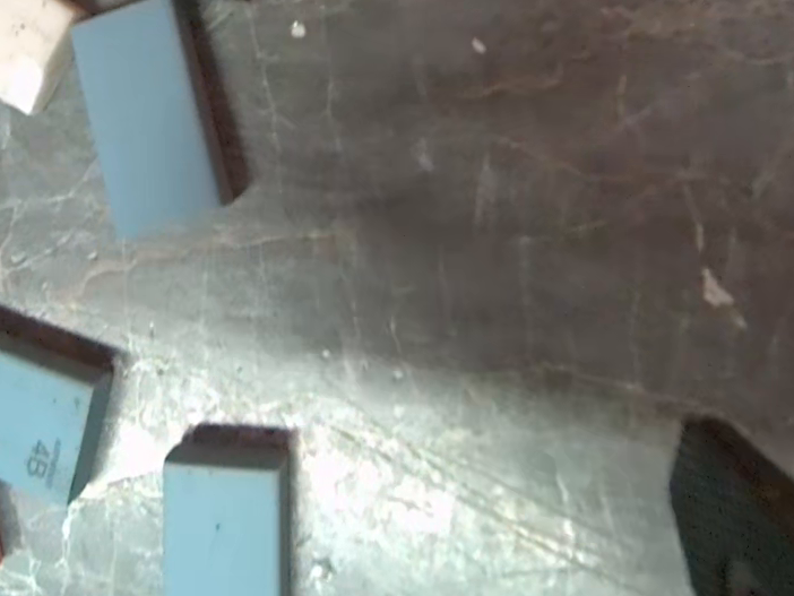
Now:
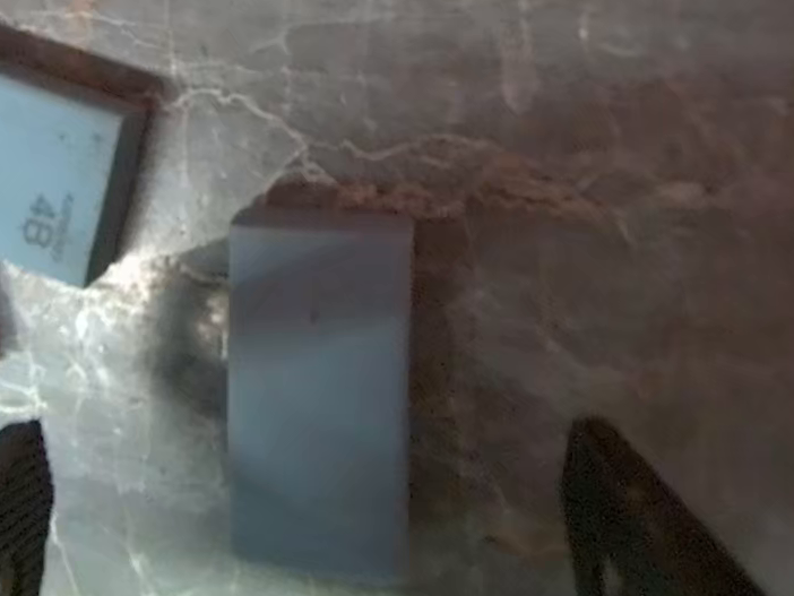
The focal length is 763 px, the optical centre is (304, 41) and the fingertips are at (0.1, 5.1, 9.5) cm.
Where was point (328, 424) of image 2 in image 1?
out of view
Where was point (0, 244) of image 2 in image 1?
[11, 474]
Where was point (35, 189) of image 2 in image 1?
[36, 436]
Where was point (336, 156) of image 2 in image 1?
[237, 407]
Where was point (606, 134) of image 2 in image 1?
[410, 394]
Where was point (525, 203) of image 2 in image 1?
[361, 441]
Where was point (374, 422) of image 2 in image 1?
out of view
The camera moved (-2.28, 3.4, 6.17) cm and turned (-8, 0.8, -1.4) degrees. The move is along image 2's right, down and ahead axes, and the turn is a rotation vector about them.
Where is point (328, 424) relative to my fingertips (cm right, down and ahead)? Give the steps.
Match in image 1: out of view, so can't triangulate
Depth ≈ 10.3 cm
Right of the camera ≈ 0.3 cm
Down from the camera ≈ 4.8 cm
From the fingertips = (right, down, depth) - fingertips = (0.3, 4.8, 10.3) - (0.1, 5.1, 9.5) = (0.2, -0.3, 0.8) cm
Between the fingers? maybe
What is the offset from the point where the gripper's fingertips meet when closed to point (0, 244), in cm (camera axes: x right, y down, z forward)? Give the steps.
Match in image 1: (11, 474)
Lens distortion: small, but non-square pixels can throw off triangulation
Depth ≈ 11.0 cm
Right of the camera ≈ -4.4 cm
Down from the camera ≈ 2.7 cm
From the fingertips = (right, down, depth) - fingertips = (-4.4, 2.7, 11.0) - (0.1, 5.1, 9.5) = (-4.5, -2.4, 1.5) cm
Between the fingers? no
